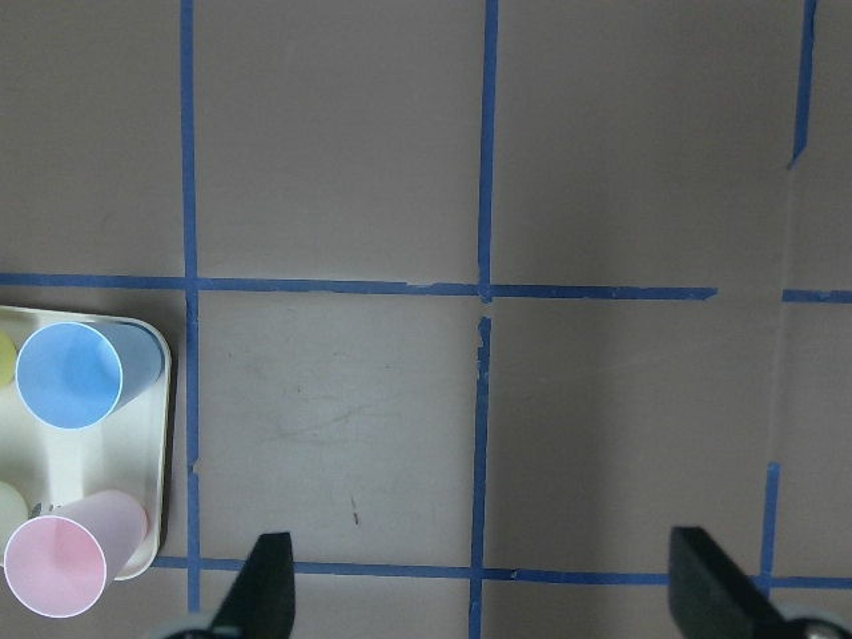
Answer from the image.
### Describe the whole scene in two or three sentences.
A flat grey-brown surface is marked into a grid with strips of blue tape, some of which have gaps. At the left edge, a pale tray holds a blue cup and a pink cup lying on their sides, with parts of a yellow item and a whitish item also visible. Two dark gripper fingers reach in from the bottom of the view.

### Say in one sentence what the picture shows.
An open gripper is seen over a surface gridded with blue tape, with a tray of colourful cups off to the left.

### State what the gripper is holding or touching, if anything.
Nothing; it appears empty.

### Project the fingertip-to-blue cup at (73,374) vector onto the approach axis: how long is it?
31.9 centimetres

